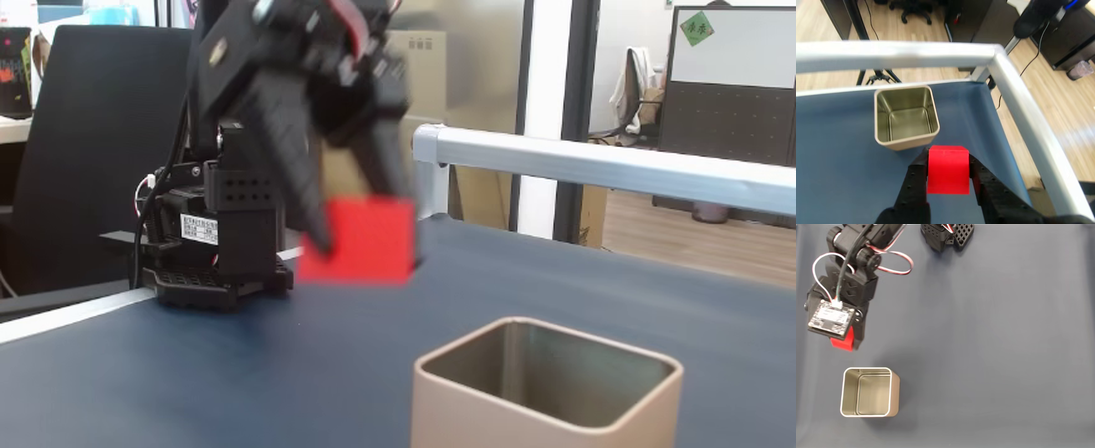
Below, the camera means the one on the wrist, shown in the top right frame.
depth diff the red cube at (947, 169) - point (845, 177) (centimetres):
-10.6
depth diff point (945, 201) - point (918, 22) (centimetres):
-104.7
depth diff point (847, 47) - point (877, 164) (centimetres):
-6.7
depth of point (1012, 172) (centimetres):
23.8
